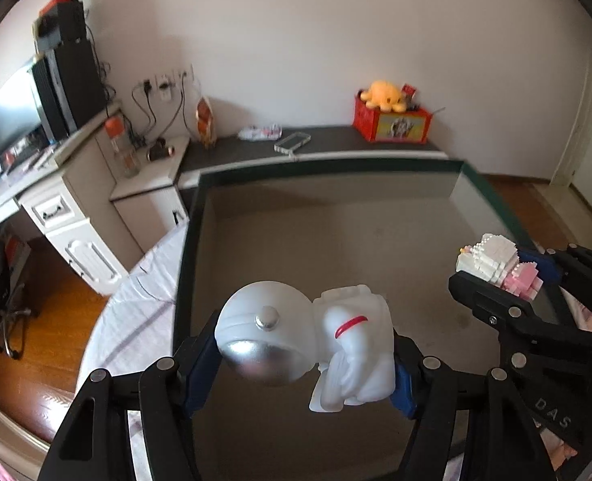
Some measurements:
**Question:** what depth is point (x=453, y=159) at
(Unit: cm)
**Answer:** About 22 cm

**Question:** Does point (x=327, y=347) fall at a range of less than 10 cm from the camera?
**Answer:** Yes

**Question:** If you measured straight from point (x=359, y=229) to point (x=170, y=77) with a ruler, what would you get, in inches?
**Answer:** About 41 in

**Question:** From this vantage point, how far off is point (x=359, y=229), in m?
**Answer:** About 0.22 m

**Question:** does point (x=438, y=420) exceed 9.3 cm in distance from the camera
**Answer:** No

